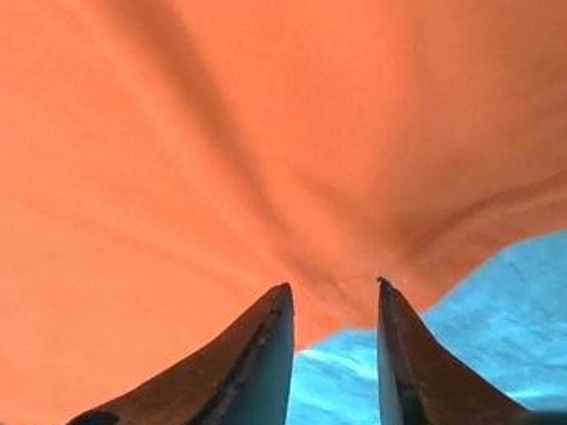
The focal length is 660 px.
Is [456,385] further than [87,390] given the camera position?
No

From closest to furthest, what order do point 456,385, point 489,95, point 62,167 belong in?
point 456,385
point 489,95
point 62,167

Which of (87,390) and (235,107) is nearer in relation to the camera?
(235,107)

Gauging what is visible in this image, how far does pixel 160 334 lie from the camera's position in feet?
0.781

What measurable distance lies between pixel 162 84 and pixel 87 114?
0.023 metres

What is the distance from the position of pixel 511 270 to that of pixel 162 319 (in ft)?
0.393

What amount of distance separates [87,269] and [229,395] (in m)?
0.143

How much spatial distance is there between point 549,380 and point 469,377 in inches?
6.95

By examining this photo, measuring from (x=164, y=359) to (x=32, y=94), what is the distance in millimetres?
113

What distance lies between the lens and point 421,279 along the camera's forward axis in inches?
8.32

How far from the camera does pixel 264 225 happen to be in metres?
0.200

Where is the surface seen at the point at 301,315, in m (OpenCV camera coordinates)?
(0.006, 0.036, 0.227)

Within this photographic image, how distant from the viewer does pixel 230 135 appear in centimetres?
18.0

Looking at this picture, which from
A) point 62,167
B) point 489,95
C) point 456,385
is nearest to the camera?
point 456,385

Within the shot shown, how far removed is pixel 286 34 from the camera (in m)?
0.159

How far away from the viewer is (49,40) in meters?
0.165

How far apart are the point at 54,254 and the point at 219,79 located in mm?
86

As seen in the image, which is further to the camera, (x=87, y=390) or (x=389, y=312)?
(x=87, y=390)

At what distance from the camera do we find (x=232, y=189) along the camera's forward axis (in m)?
0.192

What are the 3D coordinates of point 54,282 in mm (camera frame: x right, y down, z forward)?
(-74, 23, 223)

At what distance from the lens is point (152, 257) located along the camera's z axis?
213 mm

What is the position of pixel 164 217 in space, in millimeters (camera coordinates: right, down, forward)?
(-35, 2, 201)

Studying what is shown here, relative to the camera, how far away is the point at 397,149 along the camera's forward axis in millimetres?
179
